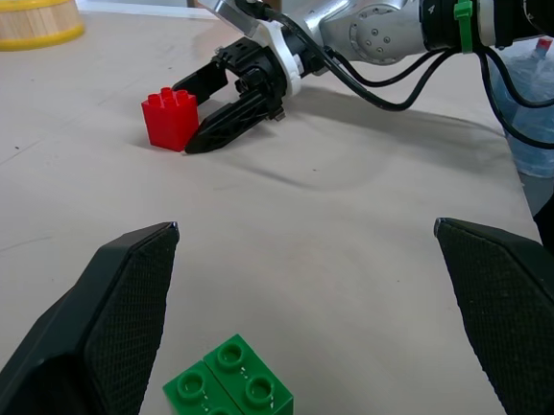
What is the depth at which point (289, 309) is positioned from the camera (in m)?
0.19

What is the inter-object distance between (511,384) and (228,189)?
0.727 ft

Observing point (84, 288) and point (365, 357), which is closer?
point (84, 288)

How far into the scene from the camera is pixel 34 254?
221mm

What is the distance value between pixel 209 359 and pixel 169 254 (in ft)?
0.17

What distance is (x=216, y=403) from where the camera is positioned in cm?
11.7

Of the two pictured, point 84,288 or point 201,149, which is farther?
point 201,149

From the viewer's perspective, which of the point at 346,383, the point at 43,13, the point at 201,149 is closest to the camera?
the point at 346,383

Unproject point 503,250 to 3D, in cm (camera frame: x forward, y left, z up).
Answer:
(7.4, -4.5, -0.9)

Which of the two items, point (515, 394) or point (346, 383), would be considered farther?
point (346, 383)

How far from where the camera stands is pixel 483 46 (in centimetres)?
28.8

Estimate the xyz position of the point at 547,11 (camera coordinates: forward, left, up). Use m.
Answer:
(0.248, -0.178, 0.130)

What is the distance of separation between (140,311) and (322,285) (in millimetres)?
138

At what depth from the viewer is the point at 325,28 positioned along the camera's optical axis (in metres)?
0.33

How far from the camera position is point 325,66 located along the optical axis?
0.32 meters

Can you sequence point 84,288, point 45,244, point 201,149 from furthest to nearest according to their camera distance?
1. point 201,149
2. point 45,244
3. point 84,288

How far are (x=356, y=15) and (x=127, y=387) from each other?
0.33 meters

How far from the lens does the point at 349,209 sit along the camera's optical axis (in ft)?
0.83

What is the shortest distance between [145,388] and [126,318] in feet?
0.06

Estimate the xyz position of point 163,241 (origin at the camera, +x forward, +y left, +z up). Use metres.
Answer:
(0.092, 0.028, -0.008)

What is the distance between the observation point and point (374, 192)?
0.27 meters

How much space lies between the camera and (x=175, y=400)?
0.12 meters

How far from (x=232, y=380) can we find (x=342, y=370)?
5.9cm
